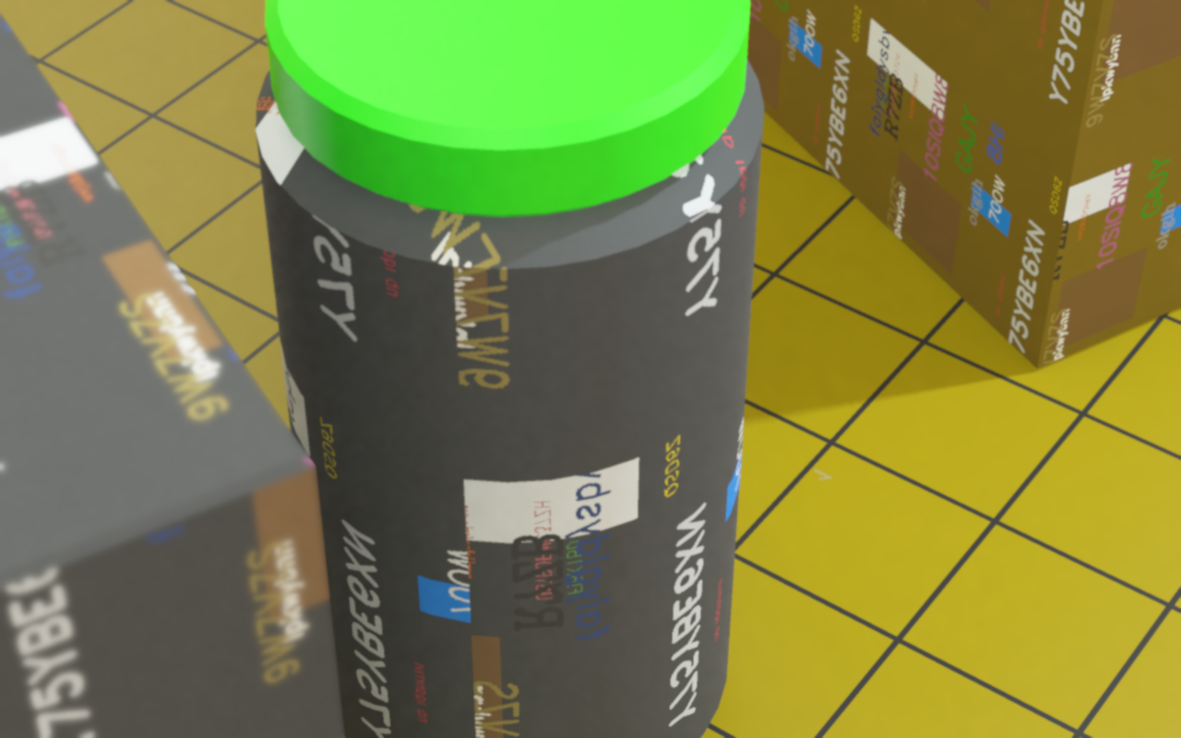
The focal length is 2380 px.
the depth at the surface at (x=727, y=283)?
Answer: Roughly 348 mm.
Farther one, the surface at (x=492, y=279) or the surface at (x=87, y=481)?
Answer: The surface at (x=492, y=279).
From the camera, how far is the surface at (x=514, y=239)?
Answer: Roughly 323 mm.
What's the camera depth reading for the surface at (x=146, y=644)?
Answer: Roughly 185 mm.
As seen in the photo, which lies farther from the camera: the surface at (x=19, y=384) or the surface at (x=281, y=397)?
Answer: The surface at (x=281, y=397).
